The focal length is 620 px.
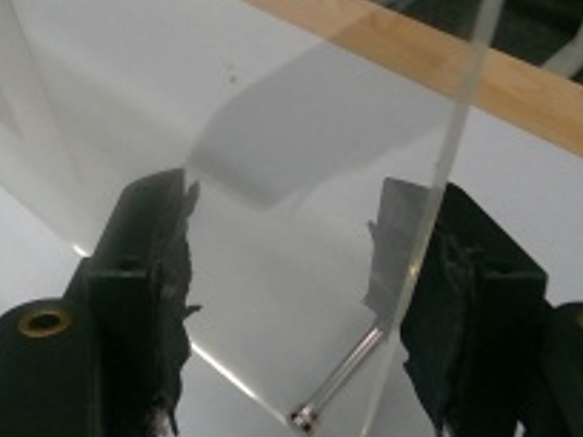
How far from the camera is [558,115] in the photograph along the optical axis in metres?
0.320

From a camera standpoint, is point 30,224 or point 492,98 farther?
point 492,98

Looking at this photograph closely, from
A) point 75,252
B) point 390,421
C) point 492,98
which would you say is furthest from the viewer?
point 492,98

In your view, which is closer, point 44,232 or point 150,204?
point 150,204

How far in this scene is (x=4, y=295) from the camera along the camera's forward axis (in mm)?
186

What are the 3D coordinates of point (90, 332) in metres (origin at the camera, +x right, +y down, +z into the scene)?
(-0.022, 0.013, 0.067)

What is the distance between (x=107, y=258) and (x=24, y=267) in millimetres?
137

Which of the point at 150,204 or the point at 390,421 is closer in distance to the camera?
the point at 150,204

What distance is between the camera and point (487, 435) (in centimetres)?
8.2

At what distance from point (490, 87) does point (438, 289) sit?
0.898 ft

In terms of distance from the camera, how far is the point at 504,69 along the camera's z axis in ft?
1.132

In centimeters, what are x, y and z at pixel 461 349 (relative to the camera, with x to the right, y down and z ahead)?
(2.0, 1.6, 7.9)

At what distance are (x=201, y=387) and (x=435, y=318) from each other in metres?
0.106

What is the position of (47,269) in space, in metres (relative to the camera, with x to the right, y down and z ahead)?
(-0.079, 0.017, 0.195)

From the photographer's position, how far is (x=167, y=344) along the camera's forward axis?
77 mm

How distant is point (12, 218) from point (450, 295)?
0.173m

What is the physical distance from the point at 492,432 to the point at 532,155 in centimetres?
20.2

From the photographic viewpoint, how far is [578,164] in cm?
26.2

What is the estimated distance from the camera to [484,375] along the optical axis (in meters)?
0.079

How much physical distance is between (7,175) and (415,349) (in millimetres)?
168

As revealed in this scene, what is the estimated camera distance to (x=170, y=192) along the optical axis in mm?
91

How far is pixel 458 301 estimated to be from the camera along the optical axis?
3.11 inches

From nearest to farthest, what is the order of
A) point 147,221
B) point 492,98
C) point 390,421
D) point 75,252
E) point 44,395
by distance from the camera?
point 44,395 < point 147,221 < point 390,421 < point 75,252 < point 492,98
